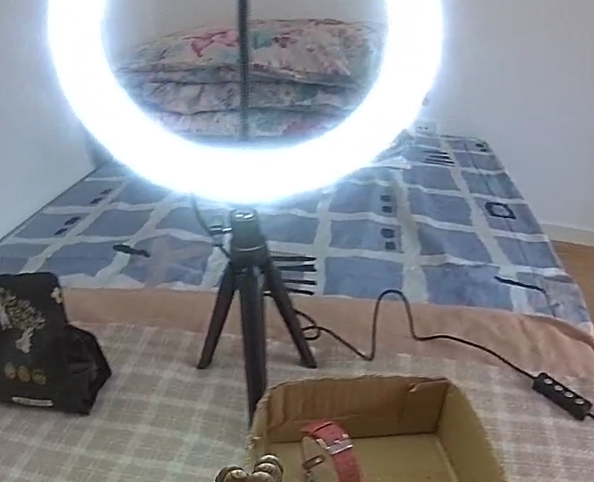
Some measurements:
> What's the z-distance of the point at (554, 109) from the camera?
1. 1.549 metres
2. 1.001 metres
1
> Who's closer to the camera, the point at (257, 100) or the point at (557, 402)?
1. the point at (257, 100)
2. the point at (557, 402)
2
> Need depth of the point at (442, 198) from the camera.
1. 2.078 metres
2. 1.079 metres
2
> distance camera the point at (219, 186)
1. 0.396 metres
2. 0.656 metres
1
